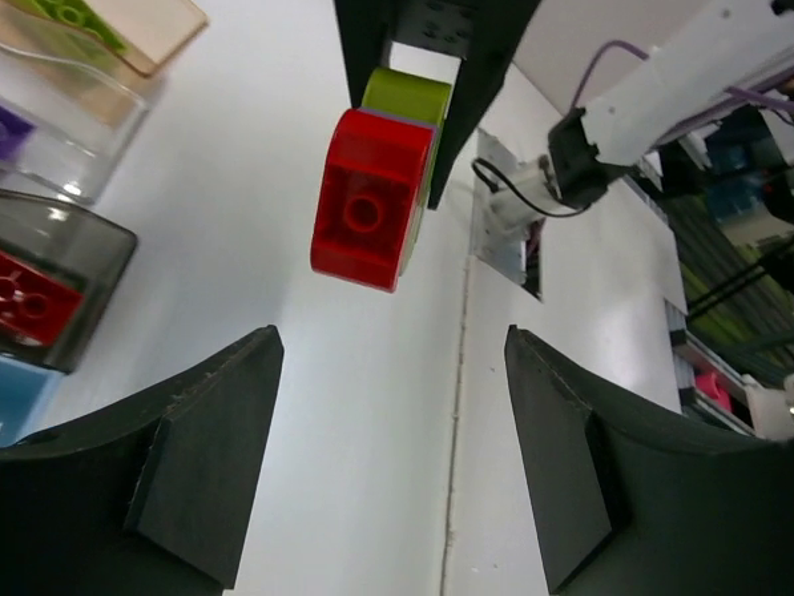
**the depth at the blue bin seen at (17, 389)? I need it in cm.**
approximately 23.5 centimetres

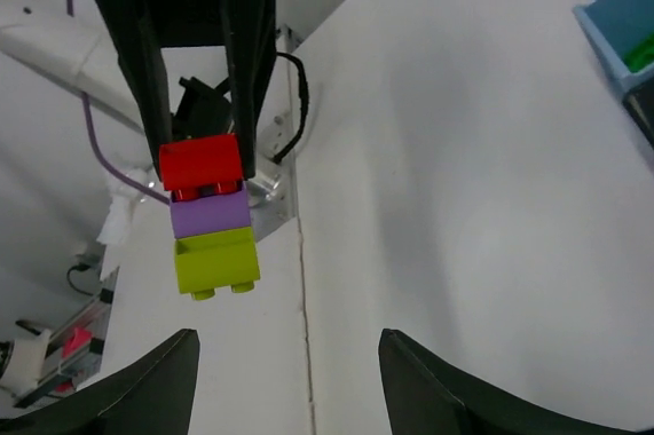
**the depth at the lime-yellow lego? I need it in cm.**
approximately 17.4 centimetres

